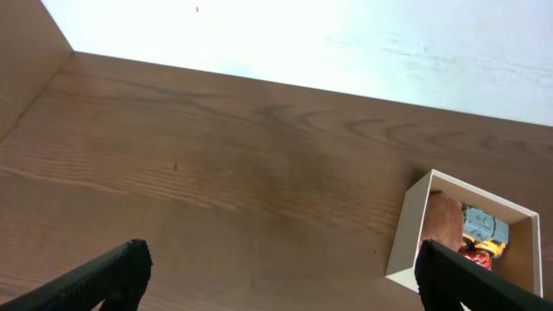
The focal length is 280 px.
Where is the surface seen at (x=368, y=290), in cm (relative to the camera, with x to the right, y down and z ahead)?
(15.7, 23.4, 48.5)

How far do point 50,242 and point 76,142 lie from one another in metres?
0.208

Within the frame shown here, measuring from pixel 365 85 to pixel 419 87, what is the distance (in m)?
0.128

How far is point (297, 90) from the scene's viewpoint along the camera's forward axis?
2.335 ft

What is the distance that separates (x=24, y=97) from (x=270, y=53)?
1.817ft

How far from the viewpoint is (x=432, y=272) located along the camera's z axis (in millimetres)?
84

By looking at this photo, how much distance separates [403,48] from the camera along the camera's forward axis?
0.590 m

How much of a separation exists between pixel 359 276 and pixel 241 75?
530 mm

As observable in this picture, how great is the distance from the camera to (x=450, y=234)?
47.0cm

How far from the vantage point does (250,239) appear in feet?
1.687

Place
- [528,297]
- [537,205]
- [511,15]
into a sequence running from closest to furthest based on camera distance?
[528,297] → [511,15] → [537,205]

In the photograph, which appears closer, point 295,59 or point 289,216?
point 289,216

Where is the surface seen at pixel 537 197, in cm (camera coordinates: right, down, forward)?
(56.9, 9.1, 60.9)

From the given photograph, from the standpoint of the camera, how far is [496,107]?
2.265 feet

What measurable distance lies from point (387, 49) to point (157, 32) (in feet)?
1.692

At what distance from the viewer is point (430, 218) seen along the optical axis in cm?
47.8

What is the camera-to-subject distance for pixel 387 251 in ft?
1.712

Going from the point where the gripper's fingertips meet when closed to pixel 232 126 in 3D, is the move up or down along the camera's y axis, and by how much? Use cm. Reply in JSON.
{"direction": "up", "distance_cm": 10.1}

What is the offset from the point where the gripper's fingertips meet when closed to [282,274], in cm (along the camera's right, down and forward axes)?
(1.0, 17.3, 39.3)

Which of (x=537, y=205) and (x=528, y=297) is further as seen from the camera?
(x=537, y=205)

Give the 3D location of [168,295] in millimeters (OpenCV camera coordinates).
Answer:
(-180, 229, 458)

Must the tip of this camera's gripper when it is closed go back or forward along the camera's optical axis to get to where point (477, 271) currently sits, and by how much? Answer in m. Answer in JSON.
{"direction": "back", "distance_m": 0.025}

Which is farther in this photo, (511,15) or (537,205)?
(537,205)

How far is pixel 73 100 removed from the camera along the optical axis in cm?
64.1

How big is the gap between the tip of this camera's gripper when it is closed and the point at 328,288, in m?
0.442

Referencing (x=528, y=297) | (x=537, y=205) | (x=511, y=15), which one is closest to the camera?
(x=528, y=297)

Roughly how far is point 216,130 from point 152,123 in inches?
5.66
